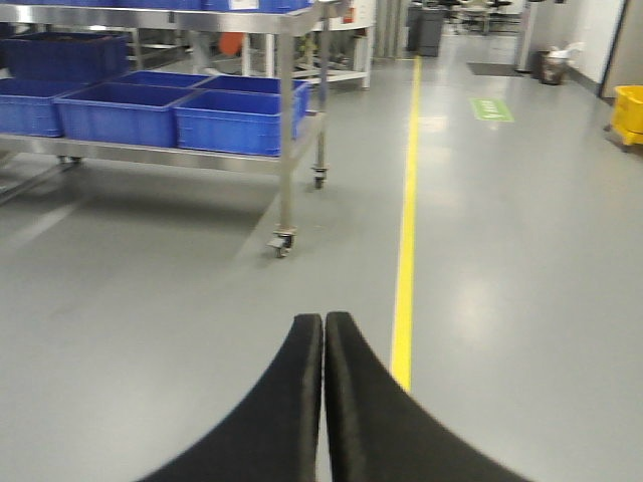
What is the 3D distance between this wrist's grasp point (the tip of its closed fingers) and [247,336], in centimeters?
132.9

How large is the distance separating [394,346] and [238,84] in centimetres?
156.2

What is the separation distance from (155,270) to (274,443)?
5.656 feet

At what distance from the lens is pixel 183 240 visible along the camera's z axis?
1.887 meters

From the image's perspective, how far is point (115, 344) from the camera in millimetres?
1357

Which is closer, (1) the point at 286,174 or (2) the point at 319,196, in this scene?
(1) the point at 286,174

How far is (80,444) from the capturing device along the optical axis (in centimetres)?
106.4

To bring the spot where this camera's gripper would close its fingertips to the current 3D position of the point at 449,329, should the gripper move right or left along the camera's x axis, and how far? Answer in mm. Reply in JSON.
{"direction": "right", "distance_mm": 415}

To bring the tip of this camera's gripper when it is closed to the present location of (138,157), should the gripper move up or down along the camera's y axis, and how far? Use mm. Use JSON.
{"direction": "up", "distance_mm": 298}

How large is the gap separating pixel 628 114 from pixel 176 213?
115.76 inches

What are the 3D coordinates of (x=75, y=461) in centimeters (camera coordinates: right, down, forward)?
(-50.4, 48.6, 102.8)

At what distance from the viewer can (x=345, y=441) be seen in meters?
0.067

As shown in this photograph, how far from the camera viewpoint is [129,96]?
2256 mm

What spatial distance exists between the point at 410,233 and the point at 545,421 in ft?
3.441

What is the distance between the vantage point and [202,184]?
8.726 feet

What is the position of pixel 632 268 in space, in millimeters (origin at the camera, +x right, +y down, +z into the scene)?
(1239, 173, 1997)

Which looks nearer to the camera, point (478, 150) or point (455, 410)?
point (455, 410)

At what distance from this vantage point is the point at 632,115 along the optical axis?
3232 millimetres

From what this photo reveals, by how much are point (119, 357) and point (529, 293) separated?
1.387 m

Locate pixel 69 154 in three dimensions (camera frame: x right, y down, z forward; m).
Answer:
(-1.010, -0.287, 2.008)

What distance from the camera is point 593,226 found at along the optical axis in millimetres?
2329

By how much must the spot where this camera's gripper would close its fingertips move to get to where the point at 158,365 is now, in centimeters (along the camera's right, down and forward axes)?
(-42.3, 33.2, 117.2)

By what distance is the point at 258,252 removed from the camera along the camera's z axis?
71.82 inches

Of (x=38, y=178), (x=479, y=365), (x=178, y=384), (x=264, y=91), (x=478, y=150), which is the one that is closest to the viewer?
(x=178, y=384)

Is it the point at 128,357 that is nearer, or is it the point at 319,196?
the point at 128,357

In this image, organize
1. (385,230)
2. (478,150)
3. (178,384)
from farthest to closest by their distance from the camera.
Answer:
(478,150), (385,230), (178,384)

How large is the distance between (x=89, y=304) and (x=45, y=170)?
1.575 meters
